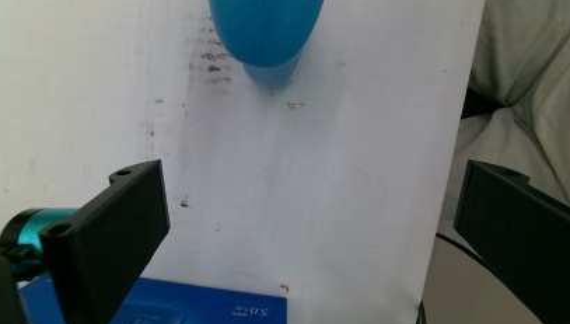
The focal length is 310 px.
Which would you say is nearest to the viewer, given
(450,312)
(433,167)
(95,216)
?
(95,216)

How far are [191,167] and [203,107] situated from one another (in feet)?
0.197

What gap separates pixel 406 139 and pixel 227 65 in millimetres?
184

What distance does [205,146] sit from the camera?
0.294m

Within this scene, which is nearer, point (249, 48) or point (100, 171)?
point (249, 48)

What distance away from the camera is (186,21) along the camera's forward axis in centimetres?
27.6

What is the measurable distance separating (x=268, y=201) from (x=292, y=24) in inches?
7.93

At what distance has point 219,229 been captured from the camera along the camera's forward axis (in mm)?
308

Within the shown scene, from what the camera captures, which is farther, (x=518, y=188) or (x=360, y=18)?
(x=360, y=18)

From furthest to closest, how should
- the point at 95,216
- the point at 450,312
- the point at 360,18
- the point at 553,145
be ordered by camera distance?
the point at 450,312 > the point at 553,145 > the point at 360,18 > the point at 95,216

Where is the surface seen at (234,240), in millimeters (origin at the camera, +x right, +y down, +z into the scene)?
(-52, 80, 310)

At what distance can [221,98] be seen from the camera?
0.287 meters

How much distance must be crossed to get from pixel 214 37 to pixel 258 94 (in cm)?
6.5

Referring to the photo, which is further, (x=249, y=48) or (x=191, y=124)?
(x=191, y=124)

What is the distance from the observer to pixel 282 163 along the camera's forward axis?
0.297m

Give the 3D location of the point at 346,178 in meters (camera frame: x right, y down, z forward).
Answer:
(0.060, 0.017, 0.299)

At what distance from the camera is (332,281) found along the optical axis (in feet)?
1.037

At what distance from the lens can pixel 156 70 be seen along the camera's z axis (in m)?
0.283

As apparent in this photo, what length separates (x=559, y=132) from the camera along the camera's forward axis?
39.1cm

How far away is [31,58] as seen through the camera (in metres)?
0.281

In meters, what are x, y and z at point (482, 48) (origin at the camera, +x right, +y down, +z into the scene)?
(0.275, -0.158, 0.422)

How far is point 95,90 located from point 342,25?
0.238 meters

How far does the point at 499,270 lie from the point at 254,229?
246mm
